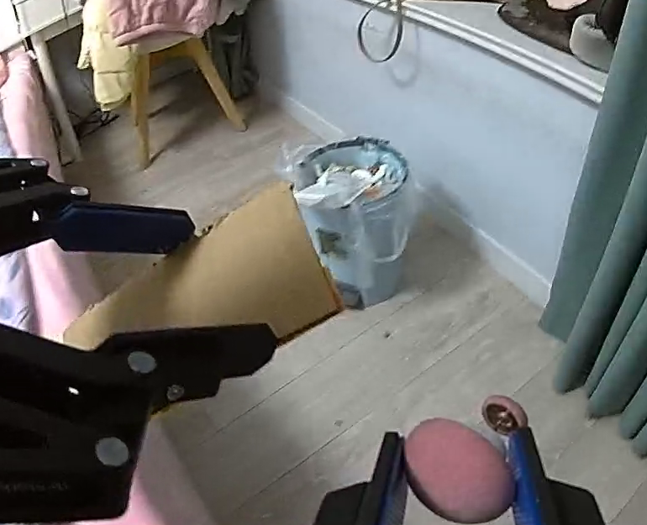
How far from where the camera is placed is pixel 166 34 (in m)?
1.37

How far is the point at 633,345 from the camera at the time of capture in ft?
2.45

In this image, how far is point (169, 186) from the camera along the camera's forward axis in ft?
5.54

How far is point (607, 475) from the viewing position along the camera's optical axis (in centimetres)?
84.1

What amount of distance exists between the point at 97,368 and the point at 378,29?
1286mm

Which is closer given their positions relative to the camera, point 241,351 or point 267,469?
point 241,351

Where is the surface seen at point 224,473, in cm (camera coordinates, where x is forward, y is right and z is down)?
(97.4, -21.7, 41.4)

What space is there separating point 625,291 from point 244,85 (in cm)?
172.0

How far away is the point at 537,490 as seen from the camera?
82mm

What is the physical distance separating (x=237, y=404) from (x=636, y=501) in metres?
0.86

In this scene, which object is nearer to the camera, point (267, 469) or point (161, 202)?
point (267, 469)

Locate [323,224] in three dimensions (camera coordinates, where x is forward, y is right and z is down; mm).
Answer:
(1043, -2, -76)

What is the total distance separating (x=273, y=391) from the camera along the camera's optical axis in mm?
1093

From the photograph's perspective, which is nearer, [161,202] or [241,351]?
[241,351]

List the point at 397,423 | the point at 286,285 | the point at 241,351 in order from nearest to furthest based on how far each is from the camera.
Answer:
the point at 241,351, the point at 286,285, the point at 397,423

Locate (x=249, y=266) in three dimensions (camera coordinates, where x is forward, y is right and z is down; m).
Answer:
(0.174, -0.025, 0.001)

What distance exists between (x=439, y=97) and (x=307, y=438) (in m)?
0.81

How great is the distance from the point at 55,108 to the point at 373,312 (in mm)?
1498

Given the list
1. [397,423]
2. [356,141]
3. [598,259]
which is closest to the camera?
[598,259]

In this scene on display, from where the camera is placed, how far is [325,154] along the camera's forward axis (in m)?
1.14

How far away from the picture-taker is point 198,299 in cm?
17.7

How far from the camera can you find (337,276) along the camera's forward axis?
114.9cm

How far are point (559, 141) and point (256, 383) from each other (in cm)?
80.7
